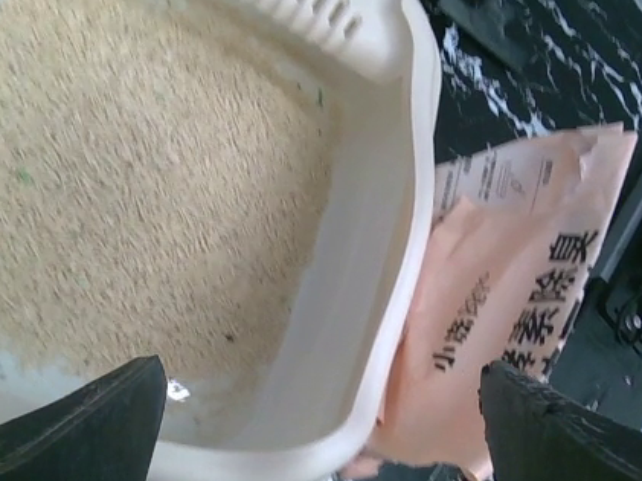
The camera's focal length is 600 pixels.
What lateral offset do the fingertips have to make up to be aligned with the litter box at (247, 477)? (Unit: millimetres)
left 28 mm
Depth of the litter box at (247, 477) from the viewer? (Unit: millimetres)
229 mm
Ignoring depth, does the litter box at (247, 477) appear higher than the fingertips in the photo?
no
